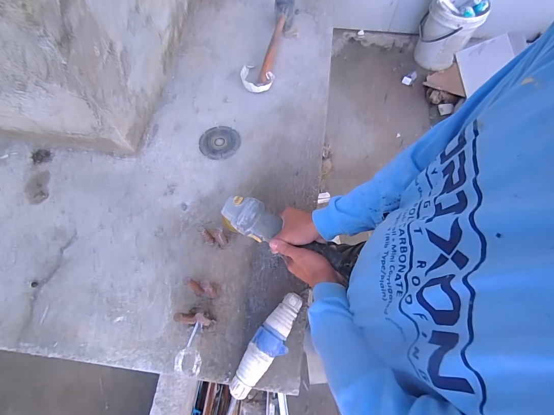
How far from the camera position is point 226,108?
795 millimetres

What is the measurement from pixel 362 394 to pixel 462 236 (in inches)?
6.77

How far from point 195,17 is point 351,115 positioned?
40.86 inches

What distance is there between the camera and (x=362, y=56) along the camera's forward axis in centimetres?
183.9

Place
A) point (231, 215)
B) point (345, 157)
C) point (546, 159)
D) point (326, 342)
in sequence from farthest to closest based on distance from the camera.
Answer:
point (345, 157) > point (231, 215) > point (326, 342) > point (546, 159)

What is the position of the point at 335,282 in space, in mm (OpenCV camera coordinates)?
(95, 123, 474)

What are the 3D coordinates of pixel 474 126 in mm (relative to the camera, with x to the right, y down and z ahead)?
(178, -72, 260)

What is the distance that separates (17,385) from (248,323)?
4.320ft

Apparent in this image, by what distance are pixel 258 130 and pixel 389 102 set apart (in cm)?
127.9

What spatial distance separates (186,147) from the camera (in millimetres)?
740

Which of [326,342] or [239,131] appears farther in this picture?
[239,131]

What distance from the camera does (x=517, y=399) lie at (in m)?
0.149

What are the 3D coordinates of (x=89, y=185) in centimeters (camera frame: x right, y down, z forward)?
(-45.3, -5.4, 70.0)

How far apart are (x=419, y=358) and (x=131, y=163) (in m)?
0.720

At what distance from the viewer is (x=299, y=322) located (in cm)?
57.7

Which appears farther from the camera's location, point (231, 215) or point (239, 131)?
point (239, 131)

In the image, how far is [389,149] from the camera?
1587 mm

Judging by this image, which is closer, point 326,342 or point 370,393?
point 370,393

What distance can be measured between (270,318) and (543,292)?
44.7 cm

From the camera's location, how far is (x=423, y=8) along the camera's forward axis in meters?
1.754

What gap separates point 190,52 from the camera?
0.885 meters

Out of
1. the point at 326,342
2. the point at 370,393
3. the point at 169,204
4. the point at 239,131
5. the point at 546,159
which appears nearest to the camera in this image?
the point at 546,159

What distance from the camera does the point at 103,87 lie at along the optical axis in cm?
58.0
